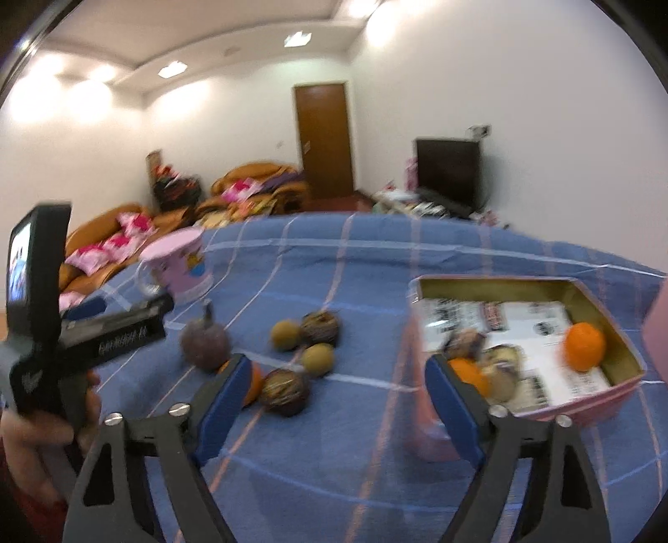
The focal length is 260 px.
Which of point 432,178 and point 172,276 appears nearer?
point 172,276

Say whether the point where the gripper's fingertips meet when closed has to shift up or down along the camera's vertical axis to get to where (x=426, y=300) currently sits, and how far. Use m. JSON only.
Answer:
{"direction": "up", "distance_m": 0.023}

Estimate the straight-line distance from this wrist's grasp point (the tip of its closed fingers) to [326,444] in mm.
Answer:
67

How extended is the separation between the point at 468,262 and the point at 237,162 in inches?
167.94

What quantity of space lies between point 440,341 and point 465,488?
133 millimetres

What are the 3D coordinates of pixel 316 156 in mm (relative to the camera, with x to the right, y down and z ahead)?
(-327, -2167, 3834)

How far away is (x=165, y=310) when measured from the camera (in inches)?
6.75

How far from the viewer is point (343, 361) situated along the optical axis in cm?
21.0

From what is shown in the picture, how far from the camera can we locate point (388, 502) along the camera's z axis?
105mm

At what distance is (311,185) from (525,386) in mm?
4327

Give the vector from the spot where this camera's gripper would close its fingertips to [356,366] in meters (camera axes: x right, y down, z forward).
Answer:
(0.015, 0.028, 0.074)

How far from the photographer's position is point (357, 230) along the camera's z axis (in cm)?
32.3

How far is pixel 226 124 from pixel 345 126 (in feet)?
6.46

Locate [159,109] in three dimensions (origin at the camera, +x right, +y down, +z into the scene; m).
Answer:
(-3.025, -3.037, 2.774)

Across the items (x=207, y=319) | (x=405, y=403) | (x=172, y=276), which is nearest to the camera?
(x=405, y=403)

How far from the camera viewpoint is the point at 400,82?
6.337ft

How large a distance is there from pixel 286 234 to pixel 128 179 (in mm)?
4252

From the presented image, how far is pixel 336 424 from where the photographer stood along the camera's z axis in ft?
0.52

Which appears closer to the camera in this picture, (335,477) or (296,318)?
(335,477)

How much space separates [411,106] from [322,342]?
2.54 metres

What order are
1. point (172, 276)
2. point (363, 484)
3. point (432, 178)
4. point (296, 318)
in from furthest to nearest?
point (432, 178), point (172, 276), point (296, 318), point (363, 484)

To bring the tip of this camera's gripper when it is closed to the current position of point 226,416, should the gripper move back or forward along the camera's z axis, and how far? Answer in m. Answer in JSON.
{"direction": "back", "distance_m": 0.053}

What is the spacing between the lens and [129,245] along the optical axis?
5.950 ft

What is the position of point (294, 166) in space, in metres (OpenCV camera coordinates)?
(-0.682, -1.968, 3.810)

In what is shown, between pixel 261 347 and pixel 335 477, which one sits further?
pixel 261 347

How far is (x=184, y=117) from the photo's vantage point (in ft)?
9.84

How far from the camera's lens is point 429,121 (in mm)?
1721
